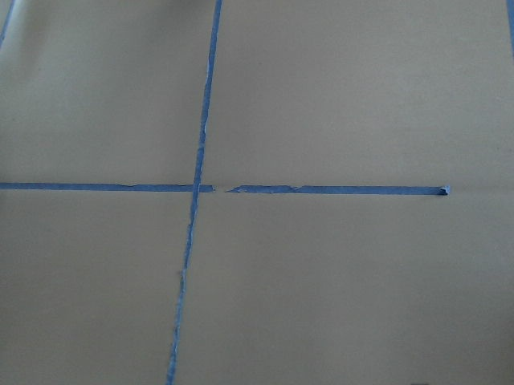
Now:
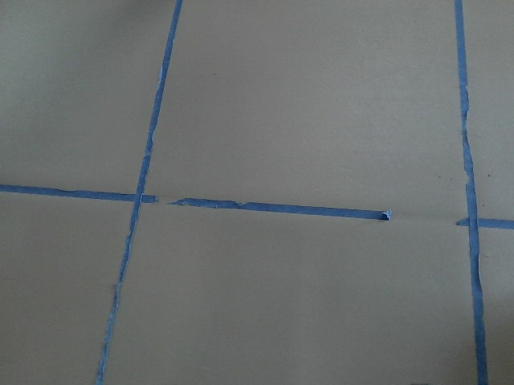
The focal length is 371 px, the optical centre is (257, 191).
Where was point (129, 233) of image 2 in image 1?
[190, 221]
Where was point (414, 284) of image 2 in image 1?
[479, 257]
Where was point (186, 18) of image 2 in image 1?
[228, 12]
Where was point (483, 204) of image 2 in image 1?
out of view
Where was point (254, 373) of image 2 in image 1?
[322, 350]
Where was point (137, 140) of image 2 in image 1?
[190, 133]
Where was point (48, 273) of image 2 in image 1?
[117, 263]
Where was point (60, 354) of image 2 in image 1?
[135, 338]
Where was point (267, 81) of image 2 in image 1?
[312, 66]
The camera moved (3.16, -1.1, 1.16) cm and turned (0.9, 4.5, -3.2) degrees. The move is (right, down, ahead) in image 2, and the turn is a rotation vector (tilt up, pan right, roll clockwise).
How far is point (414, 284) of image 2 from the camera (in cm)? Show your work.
In image 1: (479, 257)
Lens distortion: small
Without the rotation = (479, 257) rotated by (-0.9, -4.5, 3.2) degrees = (438, 271)
Shift in x = 438 - 414 = 24 px
Pixels from centre = 438 - 257 = 181 px
Depth = (focal length × move right - pixels from centre × move ahead) / shift = (371 × 3.16 - 181 × 1.16) / 24 = (1172.36 - 209.96) / 24 = 962.4 / 24 = 40.1 cm
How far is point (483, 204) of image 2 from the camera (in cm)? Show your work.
In image 1: out of view, so can't triangulate
Depth by eye ≈ 41.8 cm
